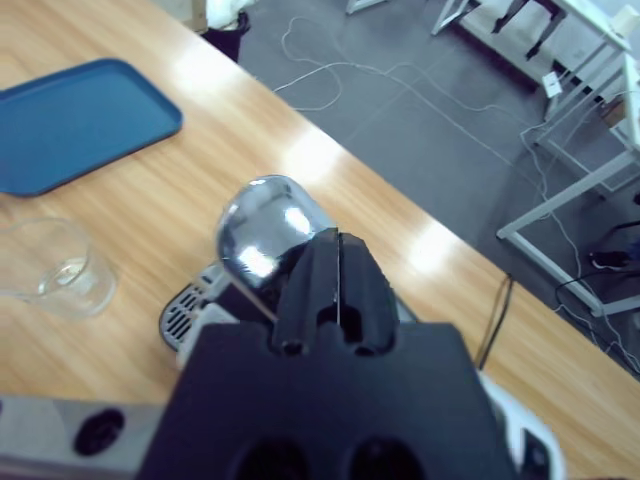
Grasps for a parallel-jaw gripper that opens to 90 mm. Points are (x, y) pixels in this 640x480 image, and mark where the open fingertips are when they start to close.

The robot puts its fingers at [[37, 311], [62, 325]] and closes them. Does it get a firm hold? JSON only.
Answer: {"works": false, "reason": "misses"}

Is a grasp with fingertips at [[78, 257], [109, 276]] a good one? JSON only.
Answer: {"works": true}

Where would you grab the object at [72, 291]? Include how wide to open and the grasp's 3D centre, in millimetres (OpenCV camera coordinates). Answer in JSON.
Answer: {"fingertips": [[68, 270], [96, 289]], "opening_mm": 34, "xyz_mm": [-245, 26, 293]}

